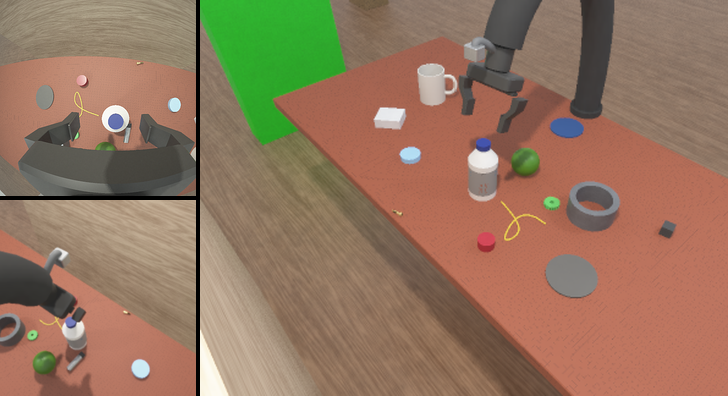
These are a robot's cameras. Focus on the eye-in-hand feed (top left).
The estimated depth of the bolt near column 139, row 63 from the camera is 31.4 cm.
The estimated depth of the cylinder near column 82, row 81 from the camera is 32.8 cm.
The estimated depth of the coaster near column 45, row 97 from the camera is 36.7 cm.
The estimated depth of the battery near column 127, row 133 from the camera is 29.4 cm.
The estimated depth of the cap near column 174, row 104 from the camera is 27.7 cm.
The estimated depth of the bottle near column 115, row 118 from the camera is 18.6 cm.
